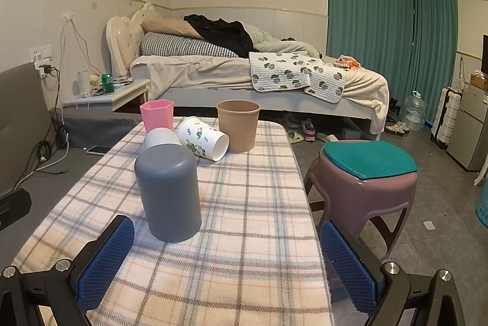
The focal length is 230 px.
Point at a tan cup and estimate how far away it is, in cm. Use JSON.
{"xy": [237, 116], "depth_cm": 41.1}
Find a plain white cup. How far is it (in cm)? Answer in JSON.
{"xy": [158, 136], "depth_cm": 35.6}
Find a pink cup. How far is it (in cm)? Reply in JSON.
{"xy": [156, 112], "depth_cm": 40.7}
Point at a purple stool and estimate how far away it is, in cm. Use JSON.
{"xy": [352, 201], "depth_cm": 45.6}
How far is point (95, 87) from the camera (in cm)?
119.4
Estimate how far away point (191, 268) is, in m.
0.217
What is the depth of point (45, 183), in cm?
61.8
